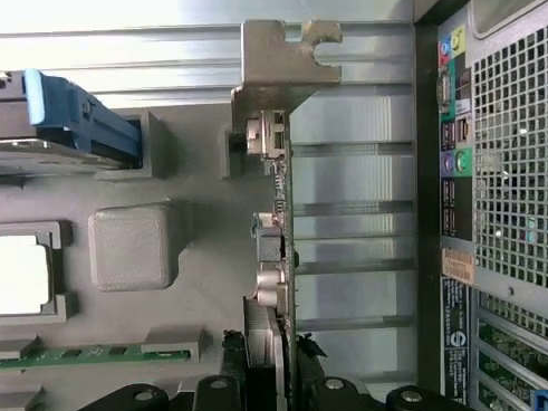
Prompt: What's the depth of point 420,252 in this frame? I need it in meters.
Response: Around 0.288 meters.

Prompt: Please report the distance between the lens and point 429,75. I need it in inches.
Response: Around 11.1 inches.

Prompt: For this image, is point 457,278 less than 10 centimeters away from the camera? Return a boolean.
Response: False

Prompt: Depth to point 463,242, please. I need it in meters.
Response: Around 0.259 meters.

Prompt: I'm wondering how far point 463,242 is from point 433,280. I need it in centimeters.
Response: Around 4.0 centimeters.

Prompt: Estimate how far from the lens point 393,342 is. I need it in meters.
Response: Around 0.304 meters.

